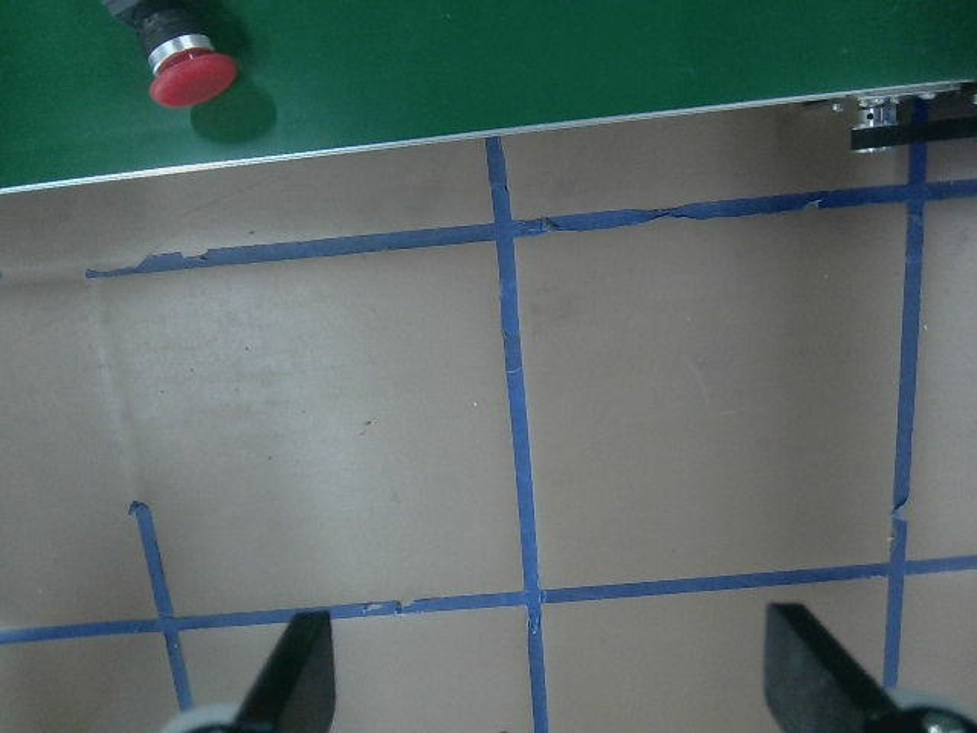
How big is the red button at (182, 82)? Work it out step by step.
Real span ≈ 3.9 cm
Opposite edges: (149, 92), (236, 67)
Span in the image = √((236 - 149)² + (92 - 67)²) = 91 px
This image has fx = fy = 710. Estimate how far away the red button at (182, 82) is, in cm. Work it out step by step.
Depth = focal length × real span / span in the image = 710 × 3.9 / 91 = 30.4 cm
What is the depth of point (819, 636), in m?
0.128
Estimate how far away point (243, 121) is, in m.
0.333
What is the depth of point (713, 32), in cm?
32.2
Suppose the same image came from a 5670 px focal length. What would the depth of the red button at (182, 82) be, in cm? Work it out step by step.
Depth = focal length × real span / span in the image = 5670 × 3.9 / 91 = 243.0 cm
